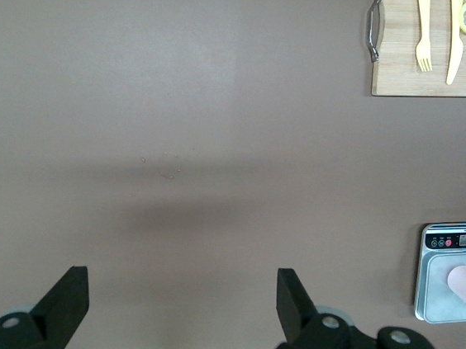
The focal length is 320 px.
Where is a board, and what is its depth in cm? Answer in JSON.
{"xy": [399, 53], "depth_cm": 56.3}
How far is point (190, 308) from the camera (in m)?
0.615
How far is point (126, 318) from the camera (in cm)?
60.8
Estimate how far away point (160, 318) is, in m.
0.613
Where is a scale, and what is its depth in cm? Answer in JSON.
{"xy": [441, 271], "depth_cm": 61.2}
